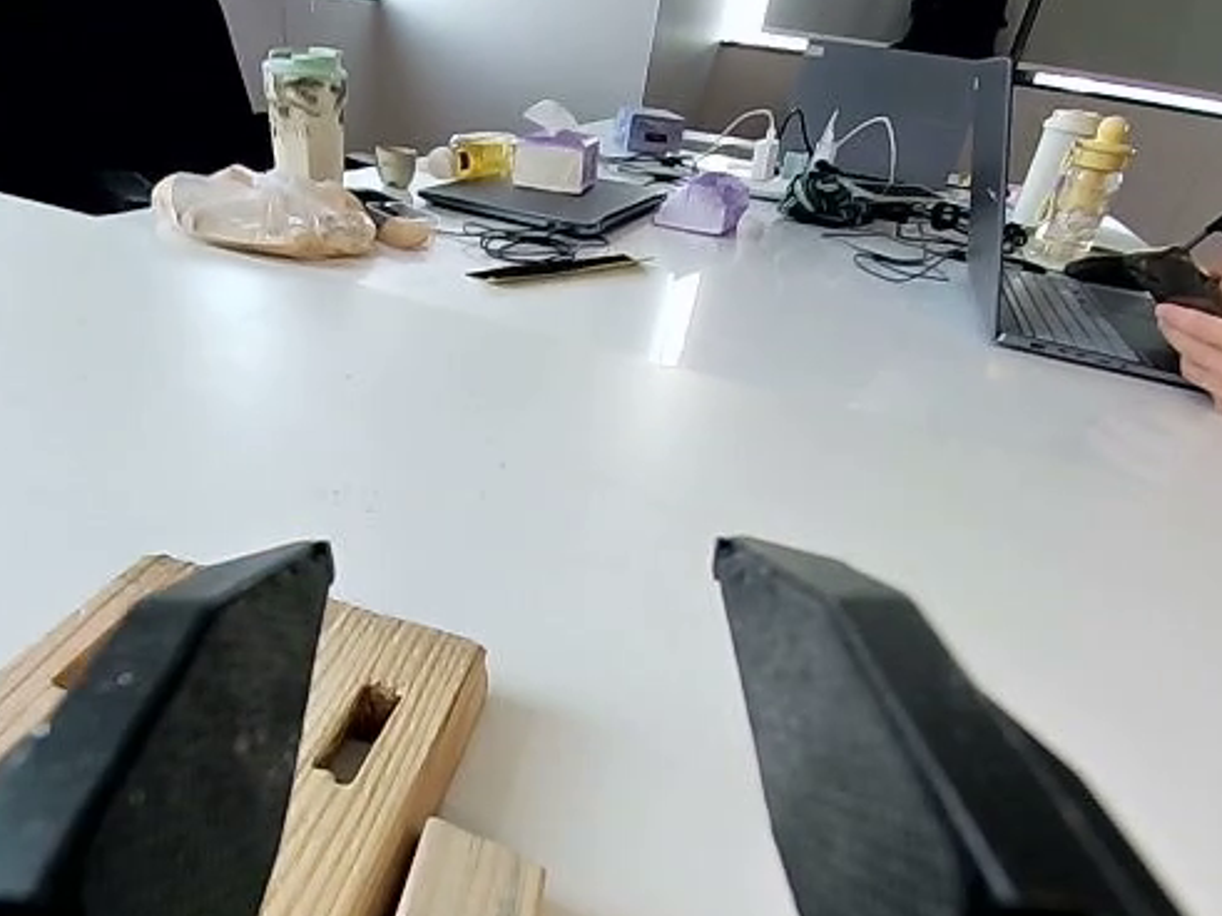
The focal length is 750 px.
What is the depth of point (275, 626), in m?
0.085
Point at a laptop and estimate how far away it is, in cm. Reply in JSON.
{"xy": [611, 202], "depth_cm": 84.5}
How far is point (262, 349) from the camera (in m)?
0.478
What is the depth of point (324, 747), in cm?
19.0
